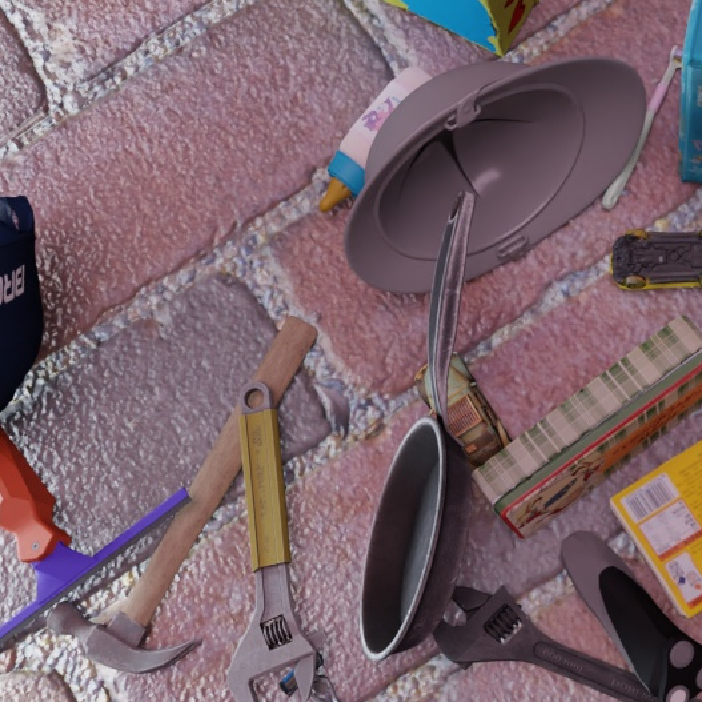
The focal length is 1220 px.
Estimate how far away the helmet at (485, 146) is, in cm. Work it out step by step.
Edge pixels: (349, 266), (628, 64)
Physical span parallel to the image plane ≈ 27.9 cm
Span in the image = √((628 − 349)² + (266 − 64)²) = 344 px
Distance from the camera = focal length × physical span / span in the image = 1220 × 27.9 / 344 = 98.9 cm
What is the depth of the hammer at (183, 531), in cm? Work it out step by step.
Edge pixels: (314, 326), (66, 635)
Physical span parallel to the image plane ≈ 33.3 cm
Span in the image = √((314 − 66)² + (635 − 326)²) = 396 px
Distance from the camera = focal length × physical span / span in the image = 1220 × 33.3 / 396 = 102.6 cm
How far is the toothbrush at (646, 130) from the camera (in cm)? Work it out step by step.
Edge pixels: (682, 48), (605, 209)
Physical span parallel to the image plane ≈ 15.1 cm
Span in the image = √((682 − 605)² + (209 − 48)²) = 178 px
Distance from the camera = focal length × physical span / span in the image = 1220 × 15.1 / 178 = 103.5 cm
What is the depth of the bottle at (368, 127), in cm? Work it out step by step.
Edge pixels: (412, 67), (322, 212)
Physical span parallel to the image plane ≈ 14.7 cm
Span in the image = √((412 − 322)² + (212 − 67)²) = 171 px
Distance from the camera = focal length × physical span / span in the image = 1220 × 14.7 / 171 = 104.9 cm
